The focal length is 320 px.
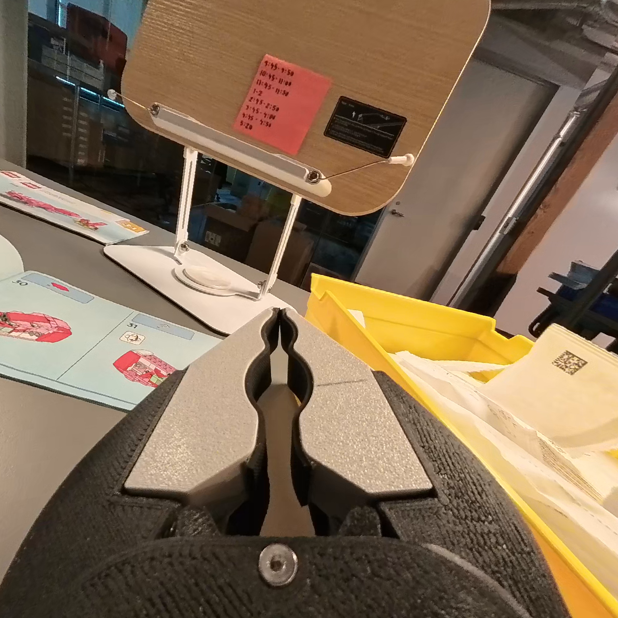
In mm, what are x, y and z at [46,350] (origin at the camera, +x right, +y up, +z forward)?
(-179, -30, 204)

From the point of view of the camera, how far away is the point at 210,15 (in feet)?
1.211

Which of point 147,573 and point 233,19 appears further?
point 233,19

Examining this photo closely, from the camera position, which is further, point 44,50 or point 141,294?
point 44,50

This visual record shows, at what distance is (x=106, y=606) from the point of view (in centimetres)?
3.9

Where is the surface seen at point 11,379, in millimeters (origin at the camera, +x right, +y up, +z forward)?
(-178, -43, 175)

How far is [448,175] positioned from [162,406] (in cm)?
423.4

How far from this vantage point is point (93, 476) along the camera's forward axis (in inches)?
2.37

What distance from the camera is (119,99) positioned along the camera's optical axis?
3.411 metres

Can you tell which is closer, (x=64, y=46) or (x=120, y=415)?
(x=120, y=415)

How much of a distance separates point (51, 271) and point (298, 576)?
36.2 cm

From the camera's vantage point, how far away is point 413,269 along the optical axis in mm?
4092

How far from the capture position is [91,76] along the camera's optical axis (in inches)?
122.75

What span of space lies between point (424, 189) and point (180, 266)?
153.02 inches

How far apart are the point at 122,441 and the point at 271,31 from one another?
42.5cm

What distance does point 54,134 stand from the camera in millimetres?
3041

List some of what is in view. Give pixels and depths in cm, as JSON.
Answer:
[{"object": "open building instruction booklet", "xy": [20, 329], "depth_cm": 21.1}, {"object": "yellow bin", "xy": [417, 329], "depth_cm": 31.8}]

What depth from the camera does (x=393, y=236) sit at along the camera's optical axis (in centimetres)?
399.0
